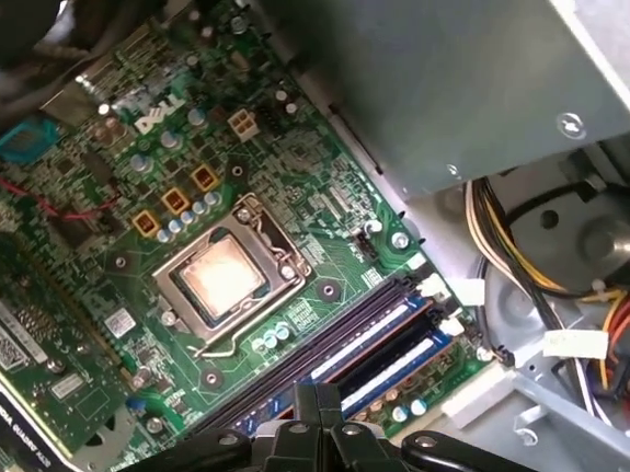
To pick up the processor socket at pixel (241, 268), how wide is it across? Write numbers in words. seven centimetres
Tell me how far it is between the processor socket at pixel (241, 268) and the motherboard at pixel (181, 252). Write numbers in words. three centimetres
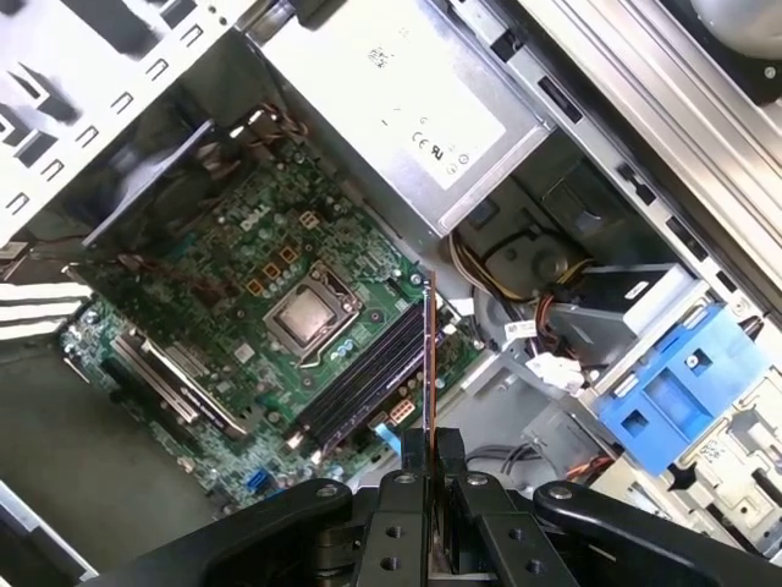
To pick up the blue drive bracket at pixel (704, 363), how wide is it across? Write numbers in words. four centimetres
Tell me how far it is between the green motherboard at pixel (286, 281) and the blue drive bracket at pixel (704, 363). Write numbers in words. twenty-eight centimetres
